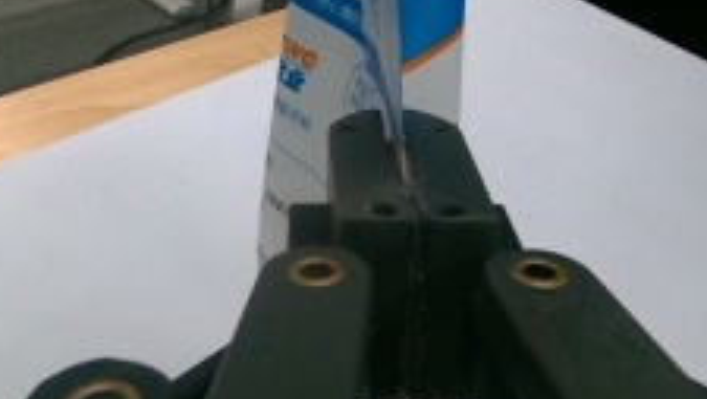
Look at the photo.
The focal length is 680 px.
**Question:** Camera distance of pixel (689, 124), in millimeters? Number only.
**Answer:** 458

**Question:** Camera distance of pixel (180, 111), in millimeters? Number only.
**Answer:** 347

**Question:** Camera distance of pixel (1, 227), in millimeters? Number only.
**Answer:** 265

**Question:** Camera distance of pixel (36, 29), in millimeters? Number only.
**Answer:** 1574

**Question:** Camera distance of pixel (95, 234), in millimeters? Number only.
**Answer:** 272

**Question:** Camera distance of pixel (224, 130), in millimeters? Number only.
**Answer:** 343

